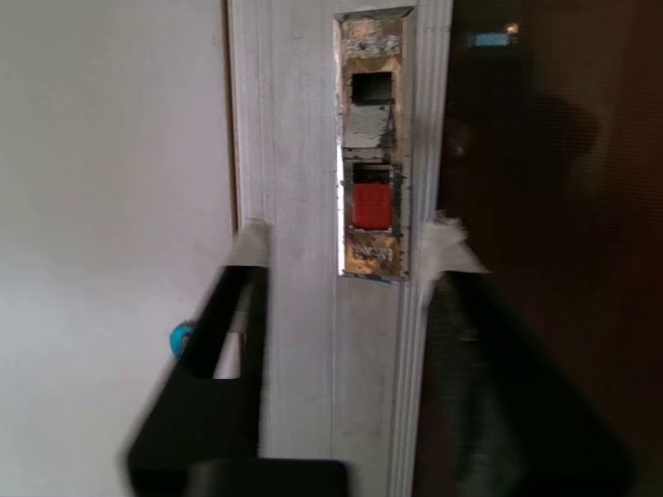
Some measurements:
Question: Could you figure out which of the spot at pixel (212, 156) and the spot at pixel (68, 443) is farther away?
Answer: The spot at pixel (68, 443)

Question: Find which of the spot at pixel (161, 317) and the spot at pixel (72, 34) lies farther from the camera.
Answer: The spot at pixel (161, 317)

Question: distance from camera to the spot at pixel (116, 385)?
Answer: 53.1 centimeters

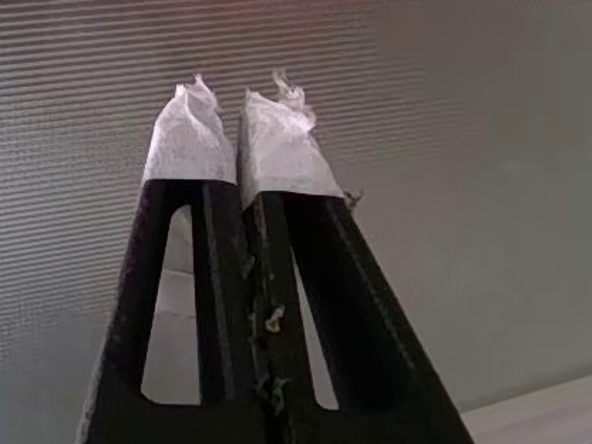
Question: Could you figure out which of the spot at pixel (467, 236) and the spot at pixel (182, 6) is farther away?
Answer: The spot at pixel (467, 236)

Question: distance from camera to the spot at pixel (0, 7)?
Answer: 24.4 centimeters

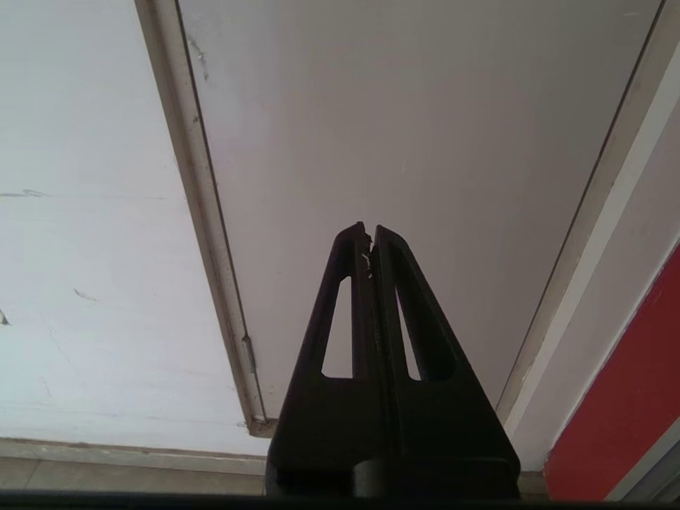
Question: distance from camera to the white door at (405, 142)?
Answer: 58.9 centimeters

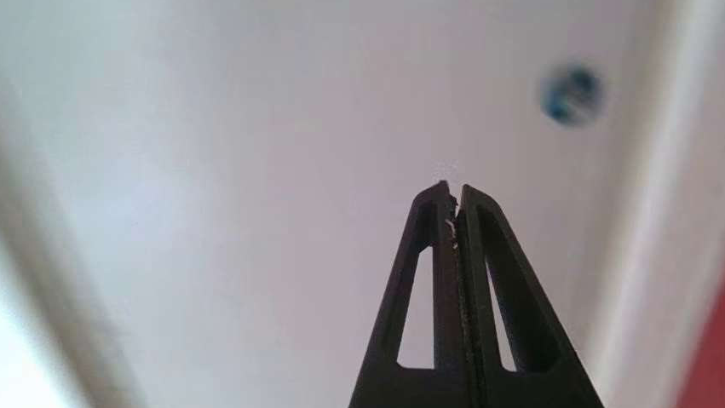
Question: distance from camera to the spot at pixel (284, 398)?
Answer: 63.3 centimeters

